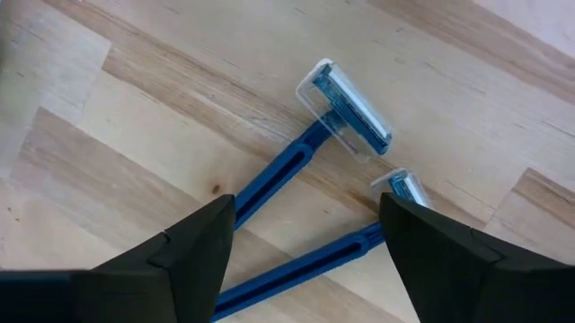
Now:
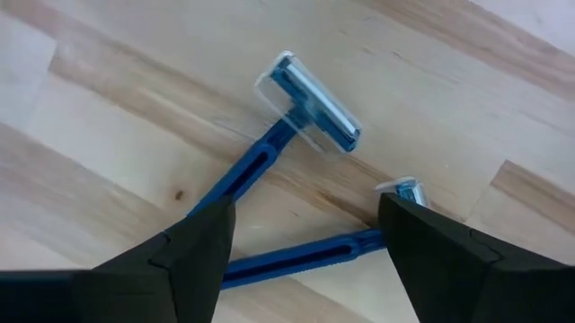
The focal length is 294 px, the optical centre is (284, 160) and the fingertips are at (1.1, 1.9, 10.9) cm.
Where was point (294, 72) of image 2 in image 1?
[334, 79]
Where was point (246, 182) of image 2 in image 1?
[282, 180]
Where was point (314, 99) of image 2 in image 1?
[351, 104]
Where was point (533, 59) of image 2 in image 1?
[559, 74]
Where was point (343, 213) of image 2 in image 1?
[370, 213]
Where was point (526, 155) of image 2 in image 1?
[548, 164]
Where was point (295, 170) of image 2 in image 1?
[327, 169]
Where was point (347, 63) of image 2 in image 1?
[381, 71]
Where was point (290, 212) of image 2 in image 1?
[321, 210]
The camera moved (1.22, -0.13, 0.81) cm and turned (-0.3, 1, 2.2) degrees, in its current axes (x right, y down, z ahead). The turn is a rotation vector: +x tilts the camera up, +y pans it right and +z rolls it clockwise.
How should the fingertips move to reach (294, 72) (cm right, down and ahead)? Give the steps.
In image 1: (334, 79)
Lens distortion: small
With the camera's turn undone = (334, 79) rotated by (0.3, -1, -2.2) degrees = (326, 76)
Disparity in x = 326 - 294 = 32 px
Pixels from centre = 326 - 284 = 42 px
Depth = (focal length * move right - pixels from centre * move ahead) / disparity = (294 * 1.22 - 42 * 0.81) / 32 = (358.68 - 34.02) / 32 = 324.66 / 32 = 10.1 cm
Right of the camera = (x - centre x) * depth / focal length = (294 - 284) * 10.1 / 294 = 0.3 cm
Down from the camera = (y - centre y) * depth / focal length = (72 - 160) * 10.1 / 294 = -3.0 cm
Offset = (right, down, depth) - fingertips = (0.3, -3.0, 10.1) - (1.1, 1.9, 10.9) = (-0.8, -4.9, -0.8) cm
Is that point where the fingertips would close? no
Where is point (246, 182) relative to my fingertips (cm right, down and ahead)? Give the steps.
In image 1: (282, 180)
Lens distortion: small
With the camera's turn undone = (282, 180) rotated by (0.3, -1, -2.2) degrees = (278, 179)
Disparity in x = 278 - 246 = 32 px
Pixels from centre = 278 - 284 = -6 px
Depth = (focal length * move right - pixels from centre * move ahead) / disparity = (294 * 1.22 - (-6) * 0.81) / 32 = (358.68 - (-4.86)) / 32 = 363.54 / 32 = 11.4 cm
Right of the camera = (x - centre x) * depth / focal length = (246 - 284) * 11.4 / 294 = -1.5 cm
Down from the camera = (y - centre y) * depth / focal length = (182 - 160) * 11.4 / 294 = 0.9 cm
Offset = (right, down, depth) - fingertips = (-1.5, 0.9, 11.4) - (1.1, 1.9, 10.9) = (-2.6, -1.0, 0.5) cm
Is that point where the fingertips would close? maybe
